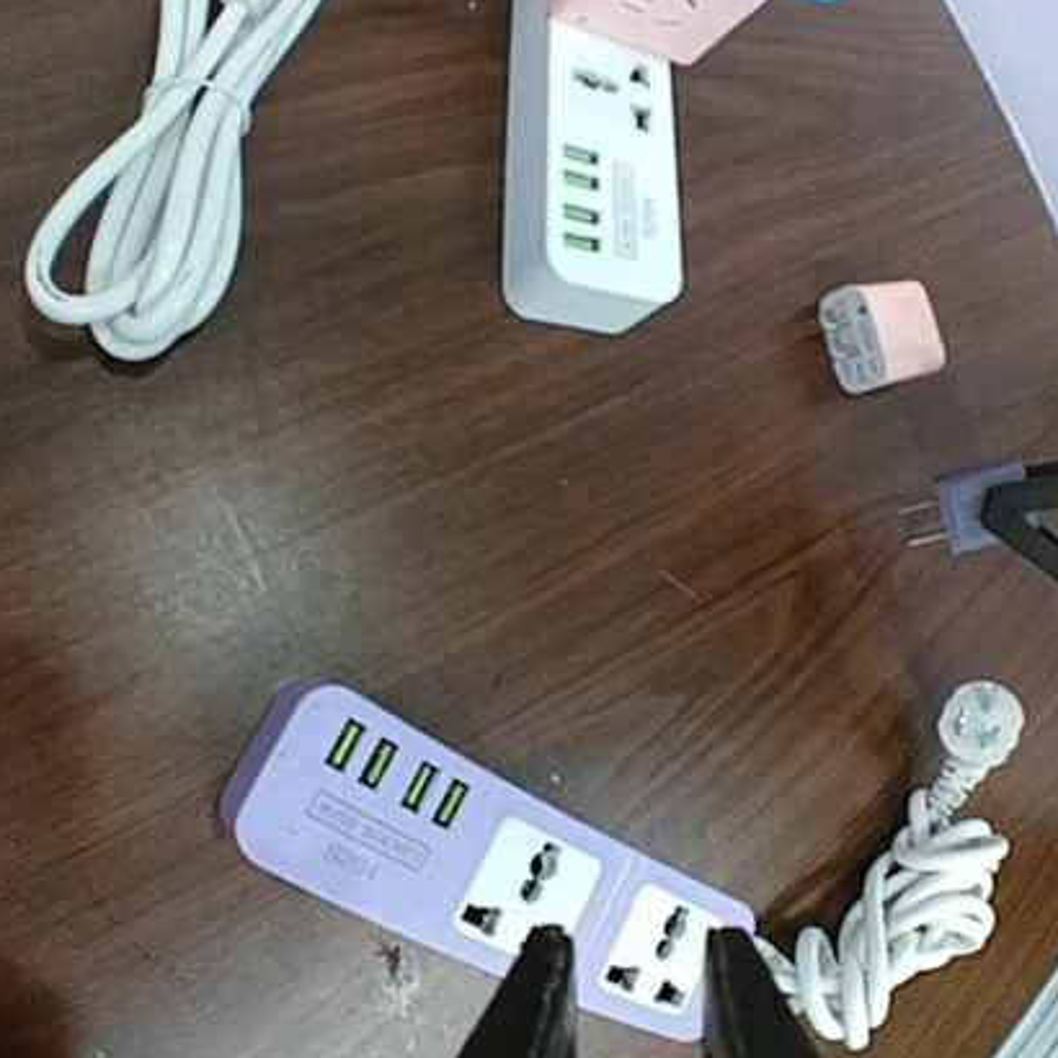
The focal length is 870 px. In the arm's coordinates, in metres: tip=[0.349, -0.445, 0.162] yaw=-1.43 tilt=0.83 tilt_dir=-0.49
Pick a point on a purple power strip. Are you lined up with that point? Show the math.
Purple power strip: at (347, 803)
Where the gripper would land if it went straight down: (364, 822)
Offset right in the picture ≈ -0.004 m
Offset up in the picture ≈ 0.005 m
Picture right, in the arm's axes = (cos(yaw), sin(yaw)) = (cos(-1.43), sin(-1.43)) = (0.140, -0.990)
Picture up, in the arm's axes = (-sin(yaw), cos(yaw)) = (0.990, 0.140)
Move = offset right × picture right + offset up × picture up = -0.004 × (0.140, -0.990) + 0.005 × (0.990, 0.140) = (0.004, 0.005) m
New position = tip + move = (0.349, -0.445) + (0.004, 0.005) = (0.353, -0.440) m
Length of the move = √(0.004² + 0.005²) = 0.006 m
Lined up (within 0.02 m)? 0.006 < 0.02, so yes
